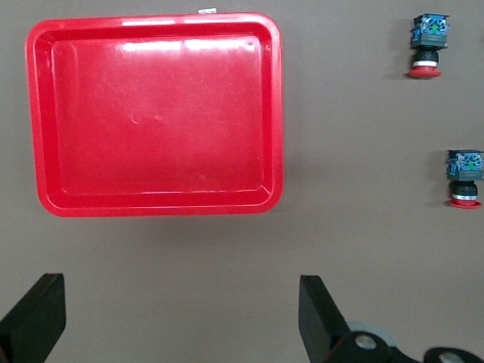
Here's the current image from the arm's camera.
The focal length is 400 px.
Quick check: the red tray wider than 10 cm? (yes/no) yes
